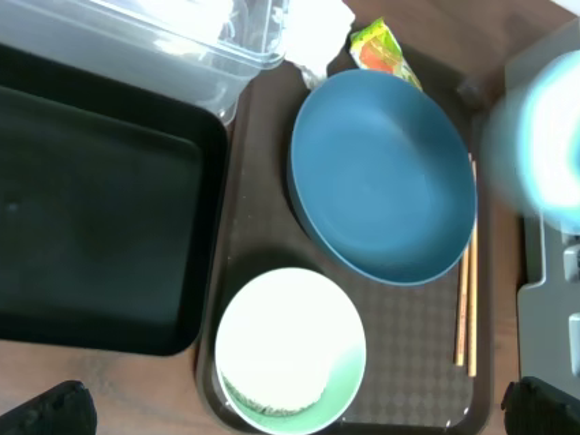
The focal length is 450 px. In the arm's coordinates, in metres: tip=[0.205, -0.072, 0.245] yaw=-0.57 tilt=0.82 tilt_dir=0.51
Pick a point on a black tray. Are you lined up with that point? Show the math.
Black tray: pixel (42, 172)
Spot straight below the gripper: (135, 367)
Error right in the image: about -0.076 m
Error up in the image: about 0.134 m
Image right, in the arm's axes = (cos(yaw), sin(yaw)) = (cos(-0.57), sin(-0.57)) = (0.842, -0.540)
Image up, in the arm's axes = (-sin(yaw), cos(yaw)) = (0.540, 0.842)
Move = error right * image right + error up * image up = -0.076 * (0.842, -0.540) + 0.134 * (0.540, 0.842) = (0.008, 0.154) m
Goal = tip + move = (0.205, -0.072) + (0.008, 0.154) = (0.213, 0.082) m
Length of the move = sqrt(0.008^2 + 0.154^2) = 0.154 m
Lined up (within 0.02 m)? 0.154 >= 0.02, so no
